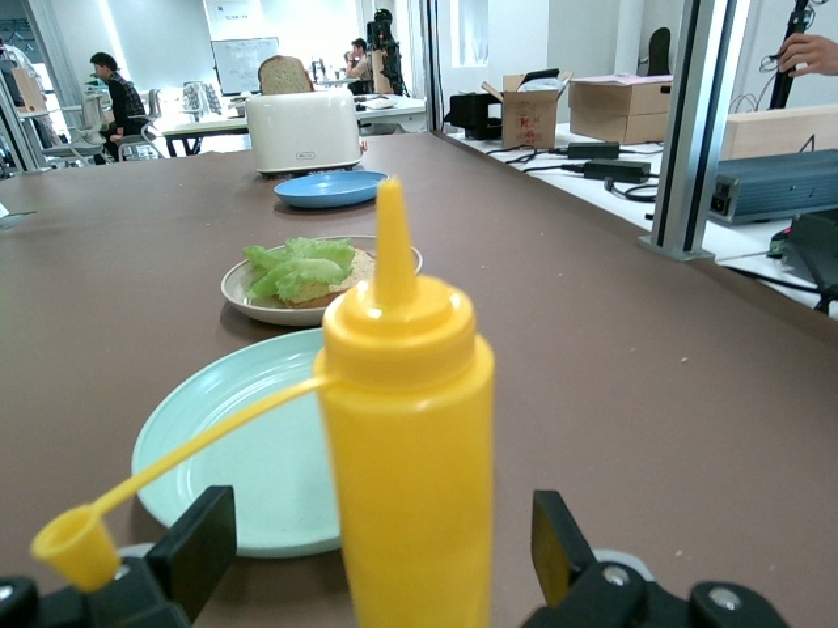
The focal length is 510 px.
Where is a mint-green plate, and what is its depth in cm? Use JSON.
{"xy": [275, 458], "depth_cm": 29.2}
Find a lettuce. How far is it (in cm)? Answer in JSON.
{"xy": [307, 261], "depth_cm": 43.3}
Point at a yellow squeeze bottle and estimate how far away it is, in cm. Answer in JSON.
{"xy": [406, 360], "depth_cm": 11.3}
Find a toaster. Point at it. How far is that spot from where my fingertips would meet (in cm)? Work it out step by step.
Where the fingertips would meet: pixel (389, 500), depth ≈ 16.4 cm
Toaster: pixel (301, 131), depth ≈ 105.1 cm
Ahead = object depth − fingertip depth = 105.1 − 16.4 = 88.7 cm
Right of the fingertips ≈ -24.0 cm
Down from the fingertips ≈ -44.5 cm
Straight-line distance = √(ahead² + right² + down²) = √(88.7² + (-24.0)² + (-44.5)²) = 102.1 cm
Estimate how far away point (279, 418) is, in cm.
32.6
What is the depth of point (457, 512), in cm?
13.2
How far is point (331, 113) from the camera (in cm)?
105.7
